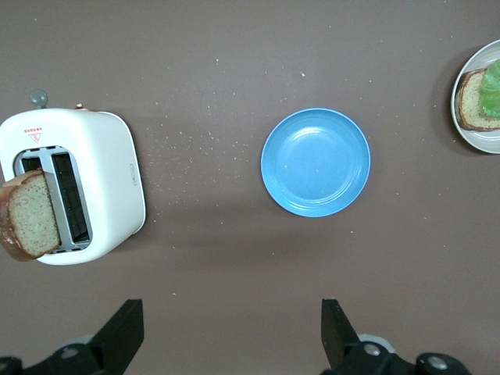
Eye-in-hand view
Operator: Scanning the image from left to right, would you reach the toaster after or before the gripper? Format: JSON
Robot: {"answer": "before"}
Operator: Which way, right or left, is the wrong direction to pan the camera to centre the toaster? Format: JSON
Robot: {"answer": "right"}
